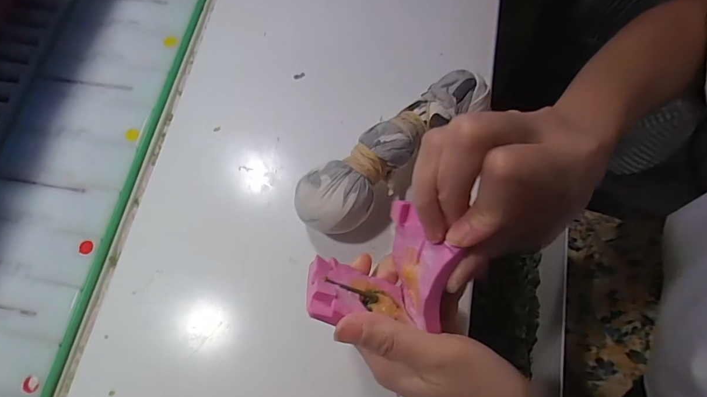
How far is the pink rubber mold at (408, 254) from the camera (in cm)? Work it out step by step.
Edges: (310, 265), (457, 264)
Actual size: about 7.9 cm
Size in the image = sqrt((457 - 310)^2 + (265 - 264)^2) = 147 px
Focal length: about 390 px
Distance from the camera = focal length * actual size / size in the image = 390 * 7.9 / 147 = 21.0 cm
